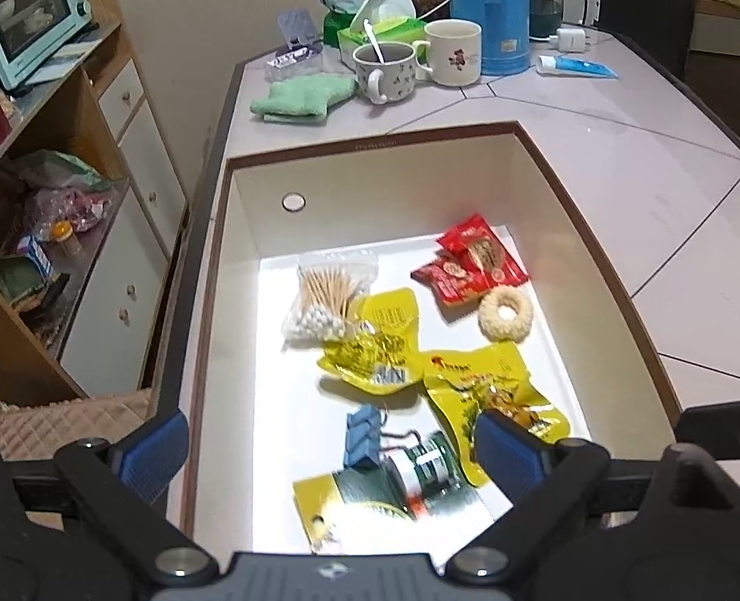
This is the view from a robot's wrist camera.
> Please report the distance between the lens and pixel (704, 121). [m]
Approx. 0.614m.
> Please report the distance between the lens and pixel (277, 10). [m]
Approx. 1.188m.
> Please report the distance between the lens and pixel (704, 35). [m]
Approx. 2.421m.
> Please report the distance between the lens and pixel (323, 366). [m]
Approx. 0.363m.
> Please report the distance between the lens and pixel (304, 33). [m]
Approx. 0.791m.
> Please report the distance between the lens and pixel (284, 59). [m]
Approx. 0.748m.
